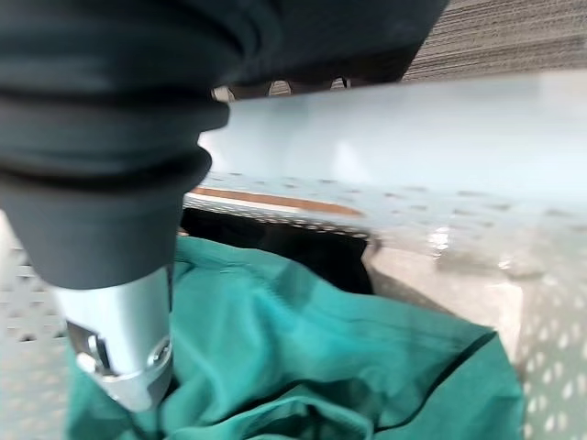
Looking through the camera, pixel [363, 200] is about 8 centimetres away.
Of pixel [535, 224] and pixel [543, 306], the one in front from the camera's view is pixel [535, 224].
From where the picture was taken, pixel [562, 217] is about 6 centimetres away.
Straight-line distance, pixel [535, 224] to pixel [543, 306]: 9 centimetres.
